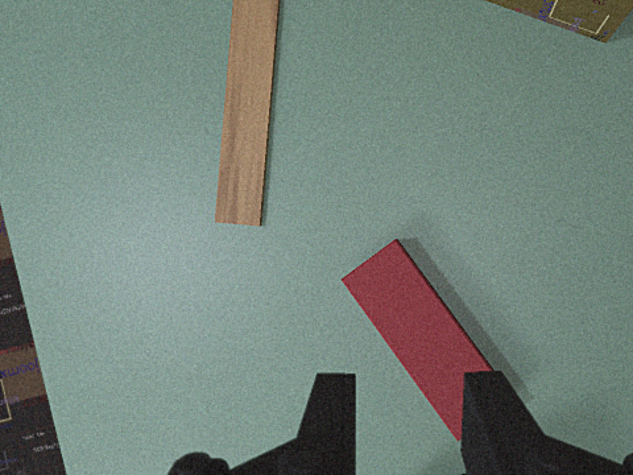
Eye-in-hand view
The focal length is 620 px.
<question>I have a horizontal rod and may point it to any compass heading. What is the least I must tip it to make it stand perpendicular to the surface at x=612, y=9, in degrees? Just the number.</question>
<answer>0</answer>
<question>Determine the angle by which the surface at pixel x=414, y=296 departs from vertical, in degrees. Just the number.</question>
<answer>90</answer>
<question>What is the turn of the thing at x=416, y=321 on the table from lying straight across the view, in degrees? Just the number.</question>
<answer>54</answer>
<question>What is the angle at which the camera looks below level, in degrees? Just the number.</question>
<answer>77</answer>
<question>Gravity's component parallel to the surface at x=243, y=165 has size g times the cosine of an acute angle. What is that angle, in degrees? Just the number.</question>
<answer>90</answer>
